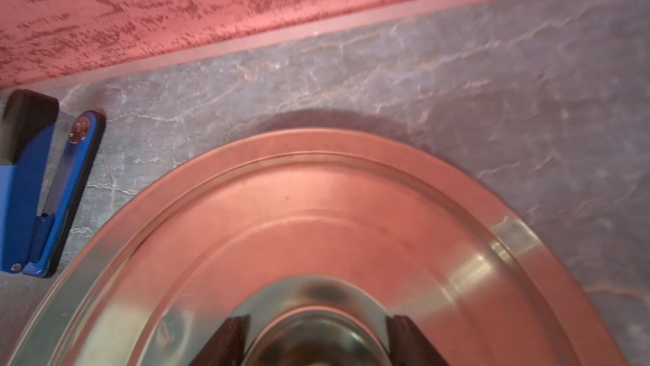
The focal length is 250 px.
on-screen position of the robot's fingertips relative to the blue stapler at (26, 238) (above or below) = below
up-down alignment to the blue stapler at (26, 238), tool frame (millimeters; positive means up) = -44
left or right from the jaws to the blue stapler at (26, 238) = left
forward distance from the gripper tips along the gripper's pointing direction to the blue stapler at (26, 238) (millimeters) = 109
